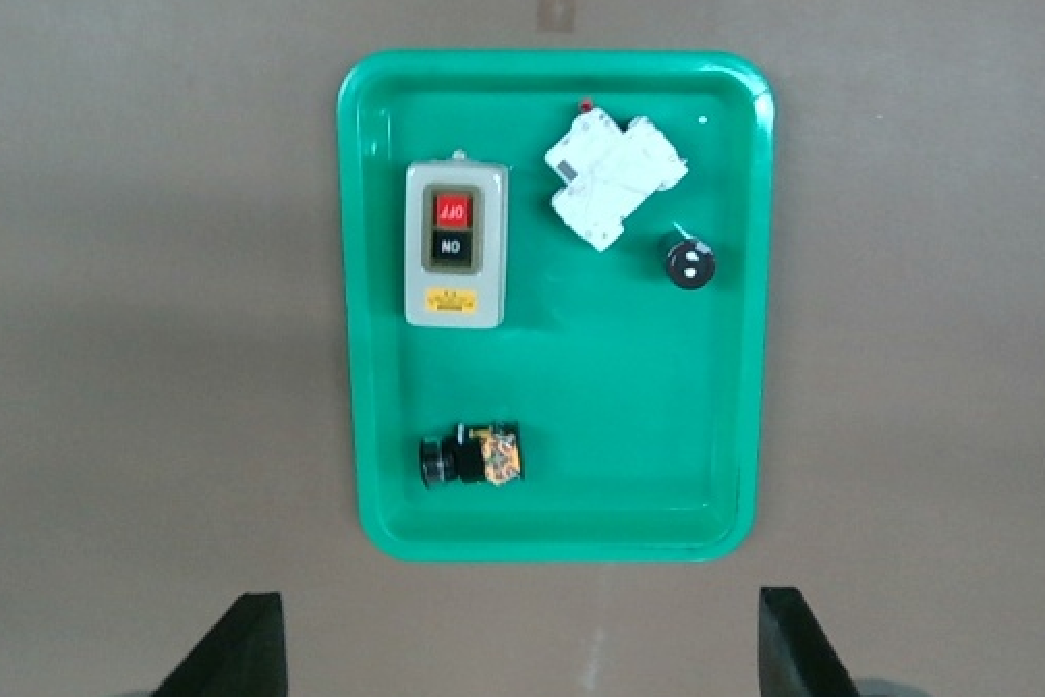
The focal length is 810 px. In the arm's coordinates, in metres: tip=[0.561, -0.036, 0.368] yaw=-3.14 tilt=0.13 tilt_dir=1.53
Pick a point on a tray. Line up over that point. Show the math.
Tray: at (627, 376)
Where the gripper would land: (563, 271)
Offset right in the picture ≈ 0.042 m
Offset up in the picture ≈ -0.073 m
Picture right, in the arm's axes = (cos(yaw), sin(yaw)) = (cos(-3.14), sin(-3.14)) = (-1.000, -0.002)
Picture up, in the arm's axes = (-sin(yaw), cos(yaw)) = (0.002, -1.000)
Move = offset right * picture right + offset up * picture up = 0.042 * (-1.000, -0.002) + (-0.073) * (0.002, -1.000) = (-0.042, 0.073) m
Goal = tip + move = (0.561, -0.036) + (-0.042, 0.073) = (0.519, 0.037) m
Length of the move = sqrt((-0.042)^2 + 0.073^2) = 0.084 m
Lined up already (within 0.02 m)? 0.084 >= 0.02, so no
